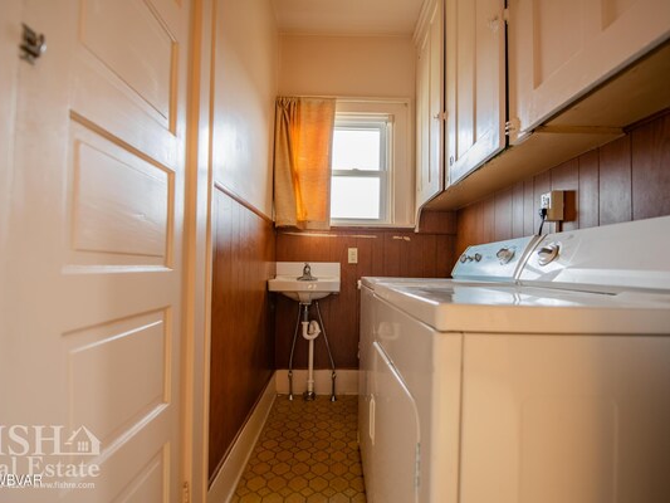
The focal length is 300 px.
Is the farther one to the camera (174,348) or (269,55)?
(269,55)

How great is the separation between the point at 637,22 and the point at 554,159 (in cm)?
61

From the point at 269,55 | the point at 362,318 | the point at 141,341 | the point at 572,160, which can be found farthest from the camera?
the point at 269,55

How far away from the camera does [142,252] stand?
2.42 feet

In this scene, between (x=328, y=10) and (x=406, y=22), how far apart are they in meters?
0.57

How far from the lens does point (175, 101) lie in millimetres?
878

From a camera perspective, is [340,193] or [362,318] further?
[340,193]

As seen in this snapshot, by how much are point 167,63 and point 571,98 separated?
1.04 metres

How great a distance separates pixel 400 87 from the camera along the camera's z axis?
91.1 inches

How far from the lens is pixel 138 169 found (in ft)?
2.37

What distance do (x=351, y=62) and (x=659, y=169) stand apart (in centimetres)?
213

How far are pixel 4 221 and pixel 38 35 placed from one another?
11.2 inches

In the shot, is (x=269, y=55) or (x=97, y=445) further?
(x=269, y=55)

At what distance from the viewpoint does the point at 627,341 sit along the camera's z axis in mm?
414

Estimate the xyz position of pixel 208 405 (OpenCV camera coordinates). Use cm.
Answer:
(-43, 52, 104)

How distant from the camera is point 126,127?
0.67 metres

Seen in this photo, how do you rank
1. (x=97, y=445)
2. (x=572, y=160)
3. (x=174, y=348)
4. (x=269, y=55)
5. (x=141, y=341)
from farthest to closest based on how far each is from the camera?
1. (x=269, y=55)
2. (x=572, y=160)
3. (x=174, y=348)
4. (x=141, y=341)
5. (x=97, y=445)

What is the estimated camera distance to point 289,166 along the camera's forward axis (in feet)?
7.25

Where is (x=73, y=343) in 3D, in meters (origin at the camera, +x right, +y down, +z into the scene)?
(-0.46, 0.16, 0.55)

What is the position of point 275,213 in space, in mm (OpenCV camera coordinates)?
(-422, -280, 2206)

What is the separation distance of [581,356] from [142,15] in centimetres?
111

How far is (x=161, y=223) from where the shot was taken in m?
0.82

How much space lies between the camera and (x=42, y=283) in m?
0.49
